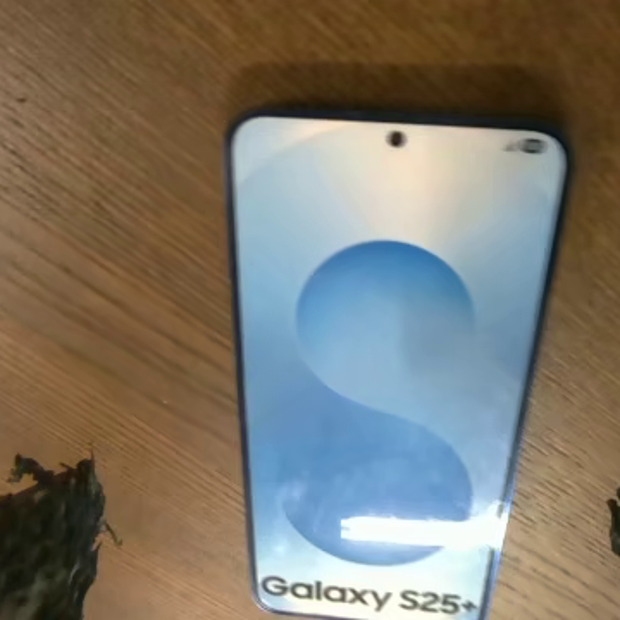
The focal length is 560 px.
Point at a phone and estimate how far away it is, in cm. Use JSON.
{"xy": [396, 207], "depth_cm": 12.7}
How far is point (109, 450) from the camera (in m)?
0.171
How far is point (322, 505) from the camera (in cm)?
16.1
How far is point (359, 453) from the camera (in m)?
0.153
